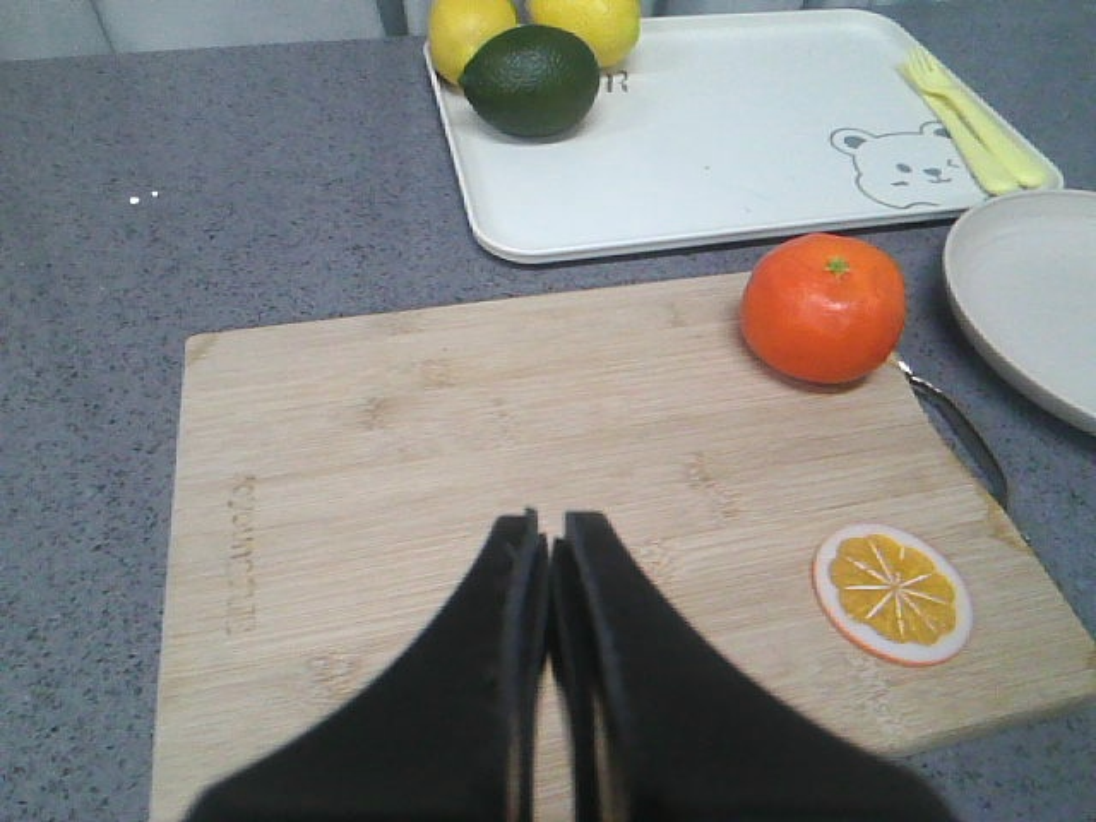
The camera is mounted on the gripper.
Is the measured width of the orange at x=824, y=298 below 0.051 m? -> no
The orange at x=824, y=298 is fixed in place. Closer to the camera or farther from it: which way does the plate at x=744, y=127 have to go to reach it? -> closer
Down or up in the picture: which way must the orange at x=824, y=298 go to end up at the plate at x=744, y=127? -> up
